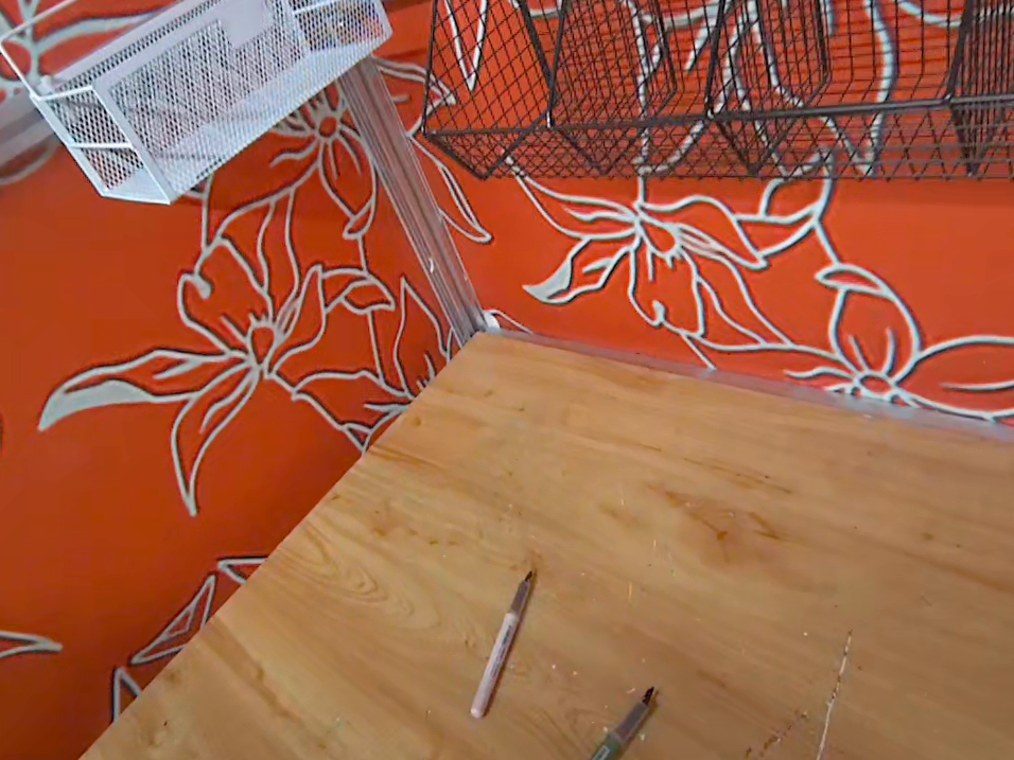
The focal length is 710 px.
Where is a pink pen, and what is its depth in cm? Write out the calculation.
Position in the image: (507, 634)
Edges: (476, 716), (530, 570)
Apparent size = sqrt((530 - 476)**2 + (716 - 570)**2) = 156 px
True size ~ 12.1 cm
Depth = focal length * true size / apparent size = 710 * 12.1 / 156 = 55.1 cm
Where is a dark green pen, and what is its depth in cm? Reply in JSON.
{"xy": [621, 735], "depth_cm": 48.4}
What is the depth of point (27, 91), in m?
0.56
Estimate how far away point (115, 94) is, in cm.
47.8
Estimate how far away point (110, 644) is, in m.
0.71
